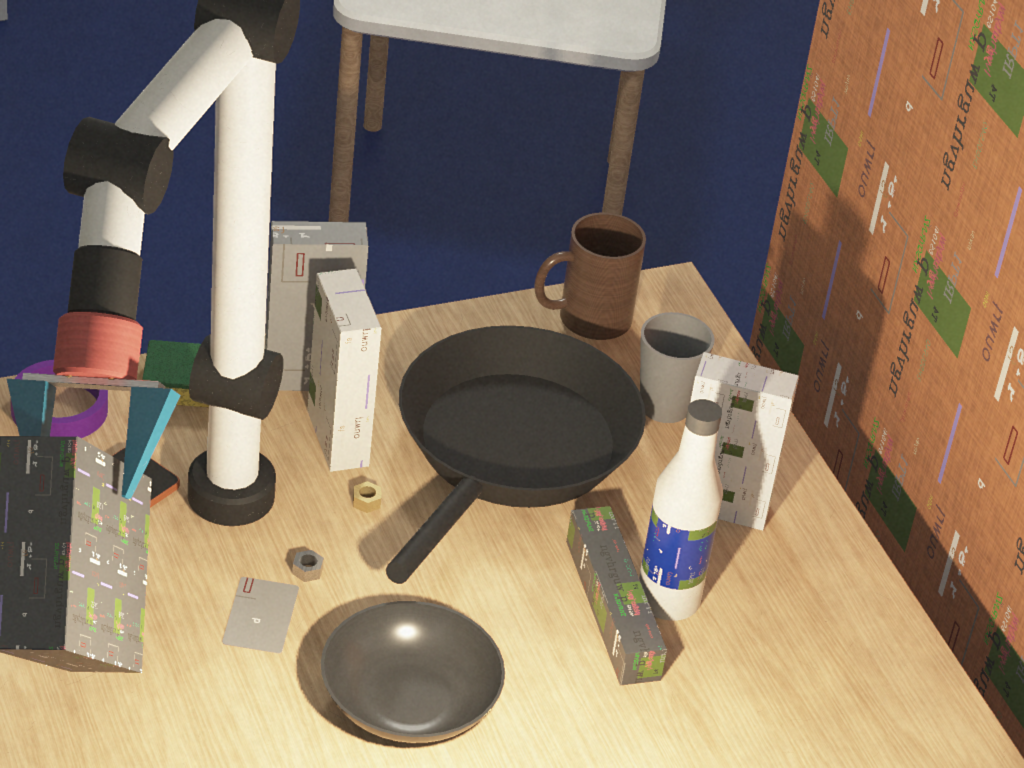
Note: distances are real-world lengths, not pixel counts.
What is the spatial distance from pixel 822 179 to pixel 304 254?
0.57 metres

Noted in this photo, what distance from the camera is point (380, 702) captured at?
2368 millimetres

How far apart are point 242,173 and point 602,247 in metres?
0.62

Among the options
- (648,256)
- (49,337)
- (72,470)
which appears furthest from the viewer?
(648,256)

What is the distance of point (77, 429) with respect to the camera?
258.0cm

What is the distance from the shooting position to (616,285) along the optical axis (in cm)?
273.4

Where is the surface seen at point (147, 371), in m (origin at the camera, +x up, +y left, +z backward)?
(0.012, 0.353, -2.629)

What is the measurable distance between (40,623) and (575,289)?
92.2 centimetres

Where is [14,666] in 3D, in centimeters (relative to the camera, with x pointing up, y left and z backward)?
(-24.6, 43.3, -236.3)

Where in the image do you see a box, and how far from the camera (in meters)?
[747,432], 2.516 meters

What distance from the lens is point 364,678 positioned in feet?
7.83

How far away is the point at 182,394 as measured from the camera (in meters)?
2.63

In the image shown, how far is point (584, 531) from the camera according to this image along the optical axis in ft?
8.21

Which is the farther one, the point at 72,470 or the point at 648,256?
the point at 648,256

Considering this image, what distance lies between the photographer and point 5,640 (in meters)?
1.97

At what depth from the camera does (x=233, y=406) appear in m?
2.43

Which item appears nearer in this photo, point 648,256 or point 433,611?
point 433,611

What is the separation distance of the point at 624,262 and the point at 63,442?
34.06 inches

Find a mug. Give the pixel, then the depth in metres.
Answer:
(598, 276), 2.725 metres
